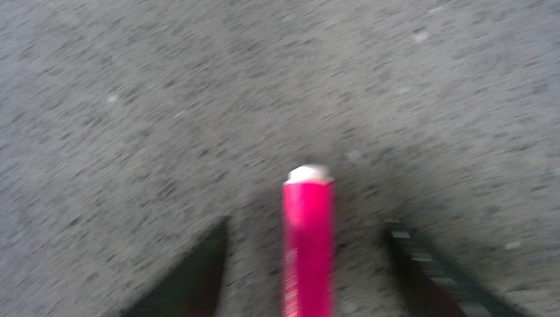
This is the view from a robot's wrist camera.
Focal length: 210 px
farthest of point [395, 275] and point [321, 60]: point [321, 60]
point [321, 60] / point [139, 258] distance: 5 inches
measured depth of point [354, 214]: 4 inches
point [139, 258] depth: 4 inches
viewer distance to point [293, 56]: 4 inches
